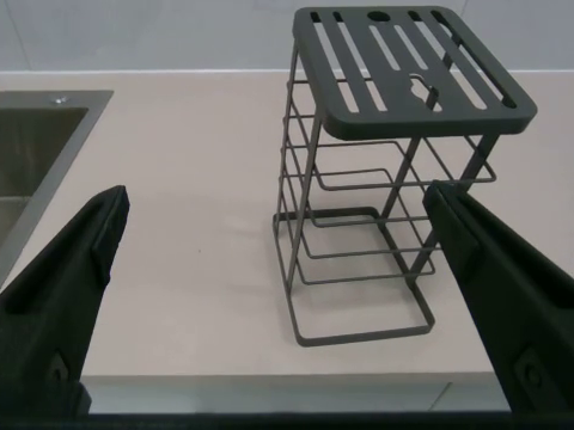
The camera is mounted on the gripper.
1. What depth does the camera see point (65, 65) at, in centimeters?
68.2 centimeters.
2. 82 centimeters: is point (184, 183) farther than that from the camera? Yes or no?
No.
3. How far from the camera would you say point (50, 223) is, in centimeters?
40.2 centimeters.
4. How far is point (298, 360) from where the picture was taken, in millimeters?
315 millimeters.
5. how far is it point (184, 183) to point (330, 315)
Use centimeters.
24.1 centimeters.
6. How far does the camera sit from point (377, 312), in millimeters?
352 millimeters.
